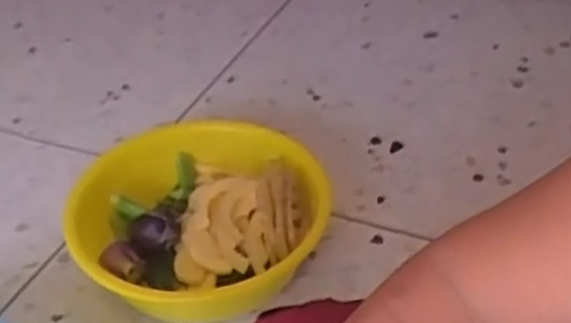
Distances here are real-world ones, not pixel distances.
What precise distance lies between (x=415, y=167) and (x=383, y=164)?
0.05 metres

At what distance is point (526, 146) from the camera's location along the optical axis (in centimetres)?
126.2

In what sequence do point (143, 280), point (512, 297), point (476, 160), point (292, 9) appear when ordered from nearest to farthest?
point (512, 297) → point (143, 280) → point (476, 160) → point (292, 9)

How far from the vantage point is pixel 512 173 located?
122.0 centimetres

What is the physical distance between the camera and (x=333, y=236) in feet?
3.58

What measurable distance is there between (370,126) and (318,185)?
0.694 feet

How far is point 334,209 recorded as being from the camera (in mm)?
1135

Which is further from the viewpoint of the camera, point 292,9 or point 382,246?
point 292,9

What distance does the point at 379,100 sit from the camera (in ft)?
4.40

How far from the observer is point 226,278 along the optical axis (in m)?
0.95

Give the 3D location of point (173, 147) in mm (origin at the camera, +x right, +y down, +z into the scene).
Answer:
(-178, -22, 1164)

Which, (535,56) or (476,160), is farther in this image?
(535,56)

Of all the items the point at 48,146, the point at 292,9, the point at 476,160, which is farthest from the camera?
the point at 292,9

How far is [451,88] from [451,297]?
1072mm

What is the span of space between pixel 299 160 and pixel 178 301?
355 mm

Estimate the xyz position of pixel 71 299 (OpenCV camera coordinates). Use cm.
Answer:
(-31.0, 20.0, 106.7)

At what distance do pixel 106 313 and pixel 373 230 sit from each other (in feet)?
1.34

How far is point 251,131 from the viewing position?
1.17m

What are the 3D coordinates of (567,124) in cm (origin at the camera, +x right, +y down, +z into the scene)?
(50.1, -6.5, 129.6)

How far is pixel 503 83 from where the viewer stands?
4.530ft

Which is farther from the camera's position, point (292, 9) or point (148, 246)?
point (292, 9)

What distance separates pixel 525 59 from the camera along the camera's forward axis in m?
1.45

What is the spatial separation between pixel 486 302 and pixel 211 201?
719mm
